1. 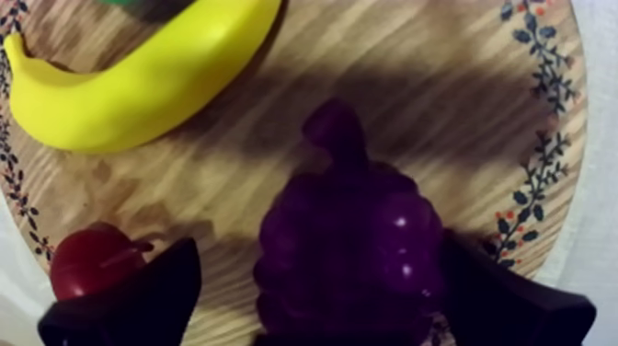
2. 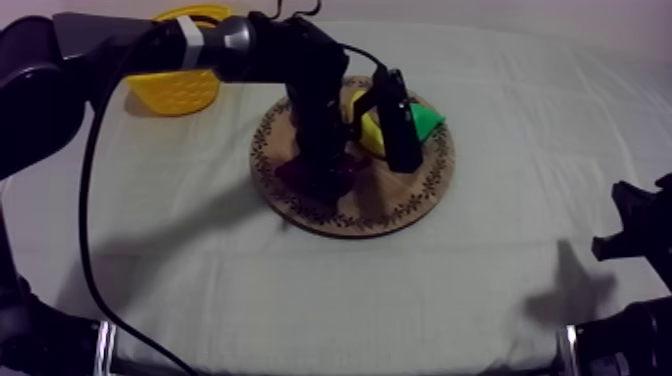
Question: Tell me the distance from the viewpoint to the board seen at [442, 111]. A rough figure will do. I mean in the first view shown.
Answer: Around 13 centimeters.

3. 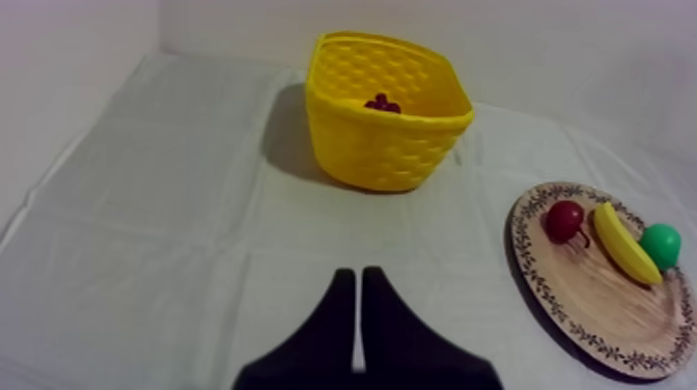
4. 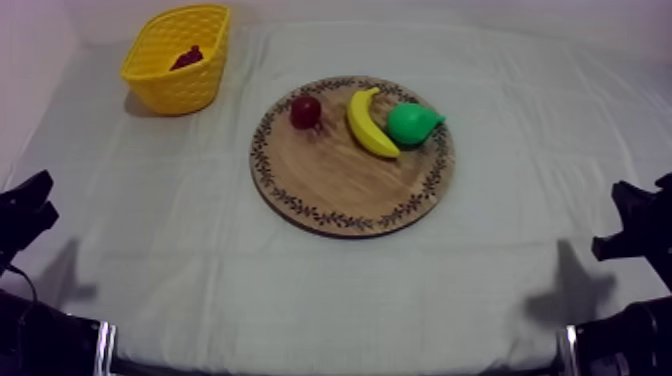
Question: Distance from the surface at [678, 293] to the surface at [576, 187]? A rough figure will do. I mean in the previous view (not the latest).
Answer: Around 24 centimeters.

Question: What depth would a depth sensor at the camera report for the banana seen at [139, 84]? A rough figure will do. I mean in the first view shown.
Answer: Around 11 centimeters.

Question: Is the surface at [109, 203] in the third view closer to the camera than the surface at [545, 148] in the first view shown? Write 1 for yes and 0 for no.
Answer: 0

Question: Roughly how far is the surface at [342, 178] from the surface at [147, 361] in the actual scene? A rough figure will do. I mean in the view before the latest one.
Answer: Around 29 centimeters.

